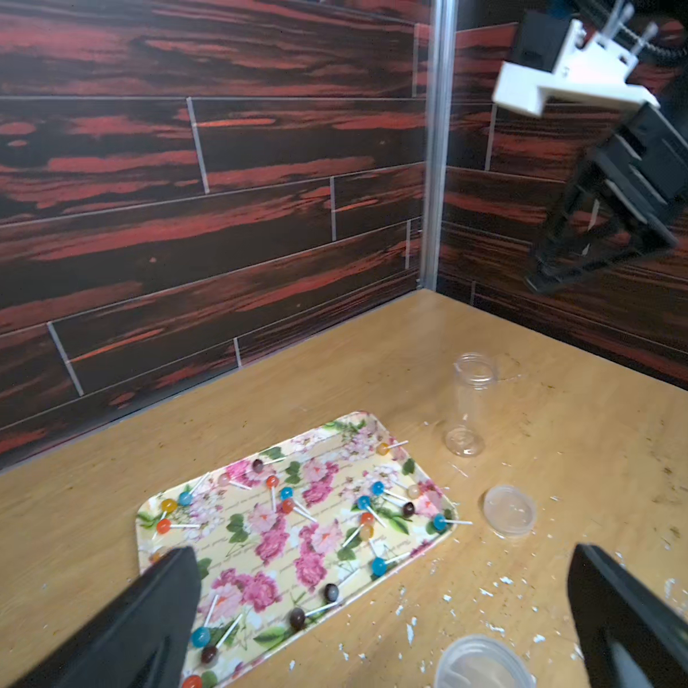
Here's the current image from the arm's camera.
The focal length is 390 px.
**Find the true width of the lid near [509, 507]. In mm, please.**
roughly 59 mm

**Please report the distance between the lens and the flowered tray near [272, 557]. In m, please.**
roughly 0.381 m

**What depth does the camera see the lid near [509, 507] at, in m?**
roughly 0.432 m

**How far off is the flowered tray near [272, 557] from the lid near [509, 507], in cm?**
roughly 25.8 cm

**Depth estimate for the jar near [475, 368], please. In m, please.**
roughly 0.462 m

